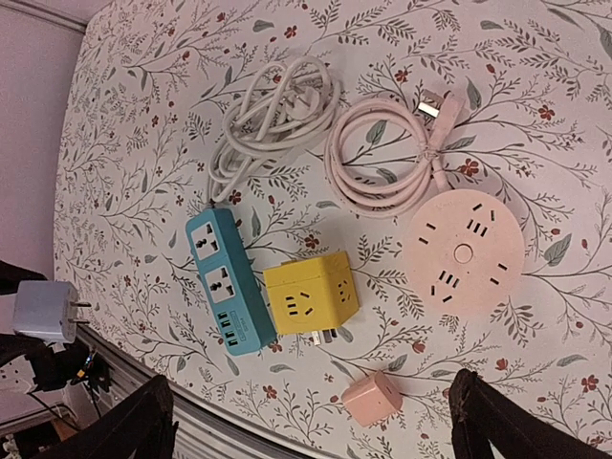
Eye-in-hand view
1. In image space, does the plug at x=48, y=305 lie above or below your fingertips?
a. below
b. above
b
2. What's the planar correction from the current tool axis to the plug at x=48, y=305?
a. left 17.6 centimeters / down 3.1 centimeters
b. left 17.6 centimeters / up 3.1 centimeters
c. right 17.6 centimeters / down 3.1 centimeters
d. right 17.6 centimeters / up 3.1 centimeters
a
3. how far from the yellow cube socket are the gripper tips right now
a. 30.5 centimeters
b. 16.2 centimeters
b
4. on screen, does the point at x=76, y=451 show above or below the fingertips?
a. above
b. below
b
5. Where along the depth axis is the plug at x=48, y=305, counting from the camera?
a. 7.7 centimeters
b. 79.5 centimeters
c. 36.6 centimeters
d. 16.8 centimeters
d
